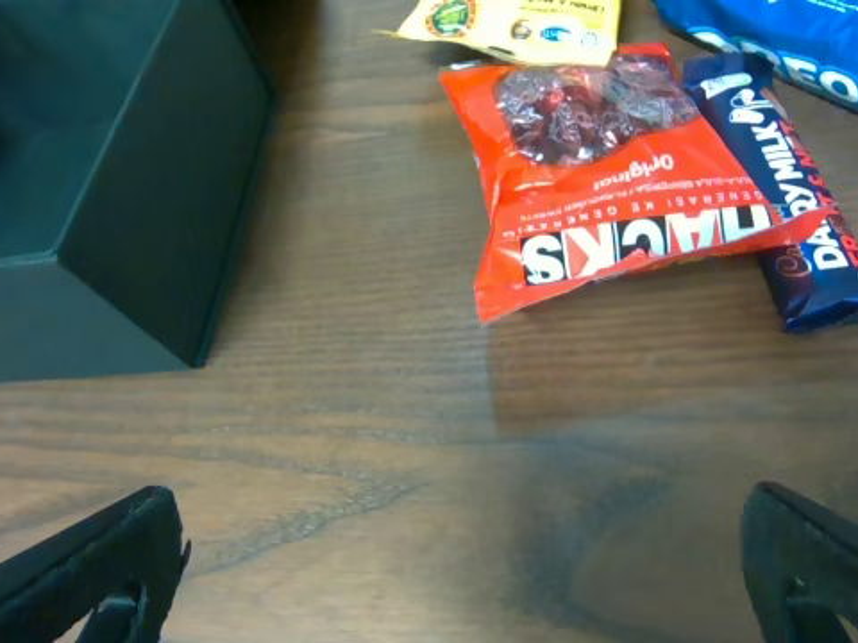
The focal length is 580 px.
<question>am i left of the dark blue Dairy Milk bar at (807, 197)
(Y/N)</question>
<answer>Y.</answer>
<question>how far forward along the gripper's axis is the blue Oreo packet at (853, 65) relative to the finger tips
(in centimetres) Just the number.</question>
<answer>17.7</answer>
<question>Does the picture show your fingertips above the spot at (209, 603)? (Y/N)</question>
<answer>Y.</answer>
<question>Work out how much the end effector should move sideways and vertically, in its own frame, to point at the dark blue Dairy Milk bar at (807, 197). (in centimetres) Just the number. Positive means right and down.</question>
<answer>12.6, -2.5</answer>
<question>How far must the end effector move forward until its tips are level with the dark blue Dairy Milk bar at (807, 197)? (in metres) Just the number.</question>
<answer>0.135</answer>
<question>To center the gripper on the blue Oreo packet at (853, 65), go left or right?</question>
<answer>right</answer>
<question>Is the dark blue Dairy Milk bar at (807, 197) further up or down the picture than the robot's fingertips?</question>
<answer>Up.</answer>
